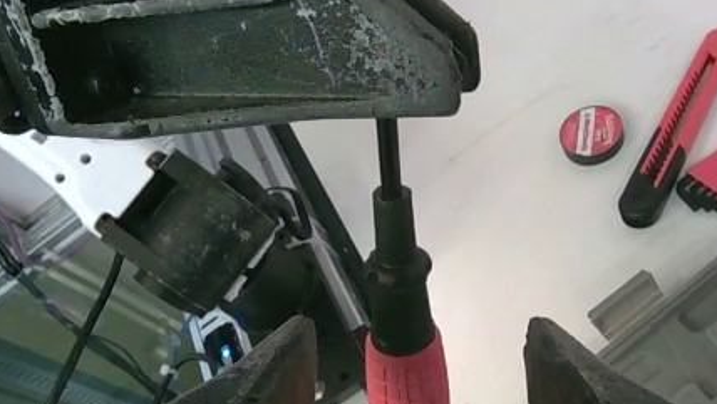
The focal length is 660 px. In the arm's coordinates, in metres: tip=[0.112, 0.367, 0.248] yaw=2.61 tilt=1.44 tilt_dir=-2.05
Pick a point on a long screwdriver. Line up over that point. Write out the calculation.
Long screwdriver: pixel (406, 351)
Spot straight below the gripper: (442, 349)
Offset right in the picture ≈ -0.008 m
Offset up in the picture ≈ 0.000 m
Picture right, in the arm's axes = (cos(yaw), sin(yaw)) = (cos(2.61), sin(2.61)) = (-0.862, 0.507)
Picture up, in the arm's axes = (-sin(yaw), cos(yaw)) = (-0.507, -0.862)
Move = offset right × picture right + offset up × picture up = -0.008 × (-0.862, 0.507) + 0.000 × (-0.507, -0.862) = (0.007, -0.004) m
Goal = tip + move = (0.112, 0.367) + (0.007, -0.004) = (0.119, 0.363) m
Length of the move = √(0.007² + (-0.004)²) = 0.008 m
Lined up before the move (within 0.02 m)? 0.008 < 0.02, so yes
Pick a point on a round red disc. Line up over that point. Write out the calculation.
Round red disc: pixel (592, 133)
Spot straight below the gripper: (442, 349)
Offset right in the picture ≈ 0.024 m
Offset up in the picture ≈ 0.233 m
Picture right, in the arm's axes = (cos(yaw), sin(yaw)) = (cos(2.61), sin(2.61)) = (-0.862, 0.507)
Picture up, in the arm's axes = (-sin(yaw), cos(yaw)) = (-0.507, -0.862)
Move = offset right × picture right + offset up × picture up = 0.024 × (-0.862, 0.507) + 0.233 × (-0.507, -0.862) = (-0.139, -0.189) m
Goal = tip + move = (0.112, 0.367) + (-0.139, -0.189) = (-0.027, 0.178) m
Length of the move = √((-0.139)² + (-0.189)²) = 0.235 m
Lined up before the move (within 0.02 m)? 0.235 ≥ 0.02, so no
